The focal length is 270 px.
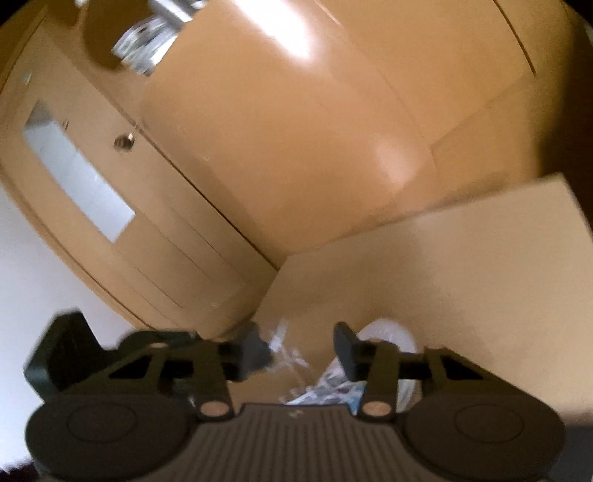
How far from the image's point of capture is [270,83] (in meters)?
0.42

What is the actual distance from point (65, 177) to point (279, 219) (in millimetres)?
1048

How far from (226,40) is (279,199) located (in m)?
0.35

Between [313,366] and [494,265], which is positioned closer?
[494,265]

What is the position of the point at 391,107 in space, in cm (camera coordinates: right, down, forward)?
(17.6, -27.6, 43.2)

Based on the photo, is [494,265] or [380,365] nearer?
[380,365]

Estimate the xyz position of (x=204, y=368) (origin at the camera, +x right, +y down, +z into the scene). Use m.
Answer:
(-0.026, 0.031, 0.071)

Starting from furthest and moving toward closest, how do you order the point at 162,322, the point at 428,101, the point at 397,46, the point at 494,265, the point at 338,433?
the point at 162,322 → the point at 428,101 → the point at 397,46 → the point at 494,265 → the point at 338,433

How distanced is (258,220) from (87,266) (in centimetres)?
103.5

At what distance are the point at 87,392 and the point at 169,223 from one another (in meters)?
1.11

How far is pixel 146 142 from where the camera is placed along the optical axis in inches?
34.31

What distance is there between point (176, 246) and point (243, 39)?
0.89 metres

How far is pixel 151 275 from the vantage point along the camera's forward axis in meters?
1.15

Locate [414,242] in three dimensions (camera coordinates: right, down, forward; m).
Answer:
(0.195, -0.027, 0.426)

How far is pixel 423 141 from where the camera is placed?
0.46m

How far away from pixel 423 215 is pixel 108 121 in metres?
1.11

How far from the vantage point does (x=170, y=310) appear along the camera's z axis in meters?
1.25

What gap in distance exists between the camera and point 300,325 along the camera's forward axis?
0.48 metres

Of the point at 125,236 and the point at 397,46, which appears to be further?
the point at 125,236

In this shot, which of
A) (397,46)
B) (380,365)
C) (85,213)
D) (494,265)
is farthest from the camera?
(85,213)

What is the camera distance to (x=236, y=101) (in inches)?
17.69

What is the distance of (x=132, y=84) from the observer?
75.4cm

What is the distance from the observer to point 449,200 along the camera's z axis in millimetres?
523
